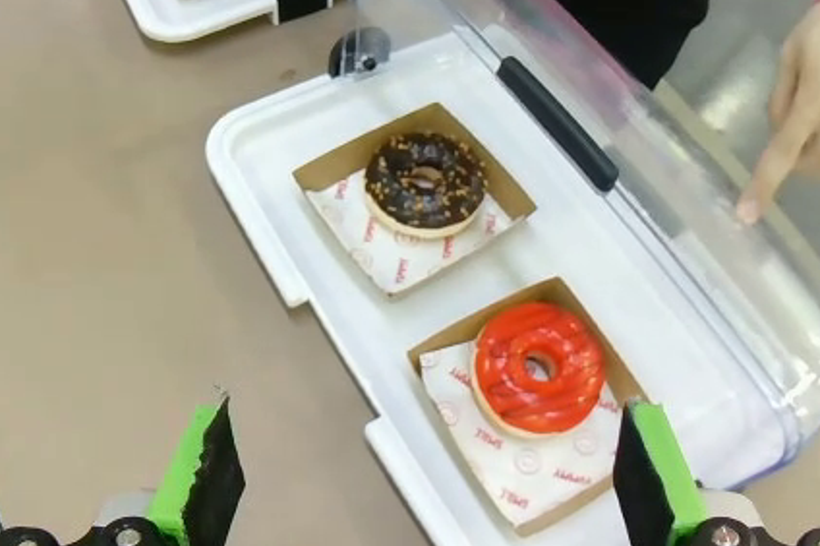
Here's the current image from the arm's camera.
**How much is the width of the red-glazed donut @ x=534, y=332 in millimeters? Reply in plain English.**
roughly 89 mm

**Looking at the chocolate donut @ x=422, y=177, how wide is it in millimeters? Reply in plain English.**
My estimate is 92 mm.

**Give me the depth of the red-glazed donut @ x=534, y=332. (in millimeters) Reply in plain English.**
Close to 463 mm.

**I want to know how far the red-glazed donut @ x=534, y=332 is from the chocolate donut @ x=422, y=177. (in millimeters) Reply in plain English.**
Roughly 152 mm in a straight line.

